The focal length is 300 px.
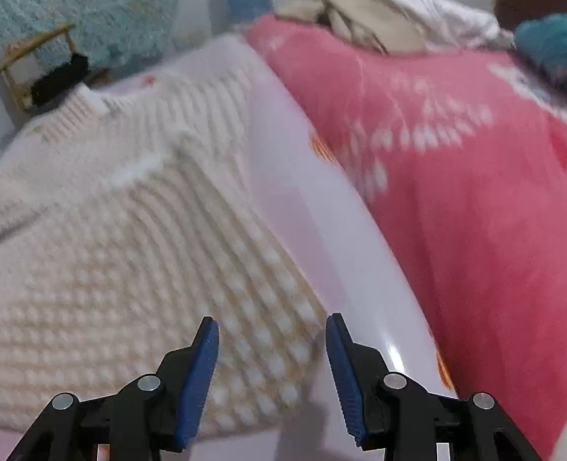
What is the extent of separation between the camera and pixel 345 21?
0.35 m

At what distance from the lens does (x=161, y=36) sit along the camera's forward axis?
4.383ft

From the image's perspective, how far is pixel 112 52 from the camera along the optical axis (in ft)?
4.15

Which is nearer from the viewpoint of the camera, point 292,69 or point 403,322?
point 403,322

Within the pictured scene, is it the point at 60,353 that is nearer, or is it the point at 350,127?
the point at 60,353

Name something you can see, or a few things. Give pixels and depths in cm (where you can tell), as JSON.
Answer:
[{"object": "sweater", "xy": [110, 262]}, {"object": "pink flowered blanket", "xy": [490, 223], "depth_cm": 13.6}]

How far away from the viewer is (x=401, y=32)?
0.33m

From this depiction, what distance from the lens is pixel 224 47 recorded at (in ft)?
1.39

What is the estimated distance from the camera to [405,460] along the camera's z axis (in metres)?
0.05

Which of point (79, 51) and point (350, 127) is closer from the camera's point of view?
point (350, 127)

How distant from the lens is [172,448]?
2.21 inches

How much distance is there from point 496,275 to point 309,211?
0.354 ft

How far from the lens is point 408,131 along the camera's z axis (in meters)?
0.18

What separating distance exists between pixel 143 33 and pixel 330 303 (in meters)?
1.80

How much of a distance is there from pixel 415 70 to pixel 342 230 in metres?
0.21

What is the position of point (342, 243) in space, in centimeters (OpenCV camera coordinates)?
(3.0, 0.6, 15.3)

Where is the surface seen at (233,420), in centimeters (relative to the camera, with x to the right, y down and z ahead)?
(-2.1, 8.0, 10.9)

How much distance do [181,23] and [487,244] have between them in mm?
1825
